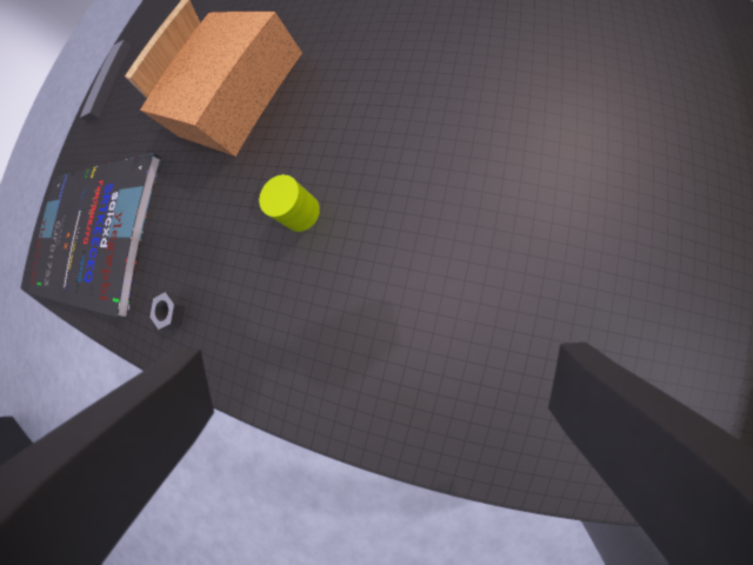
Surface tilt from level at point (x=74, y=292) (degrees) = 0
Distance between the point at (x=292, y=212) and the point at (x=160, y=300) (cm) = 13.7
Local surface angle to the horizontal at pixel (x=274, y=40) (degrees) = 90
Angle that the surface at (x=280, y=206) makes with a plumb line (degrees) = 89
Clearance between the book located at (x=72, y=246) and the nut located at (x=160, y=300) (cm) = 4.8
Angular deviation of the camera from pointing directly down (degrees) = 18
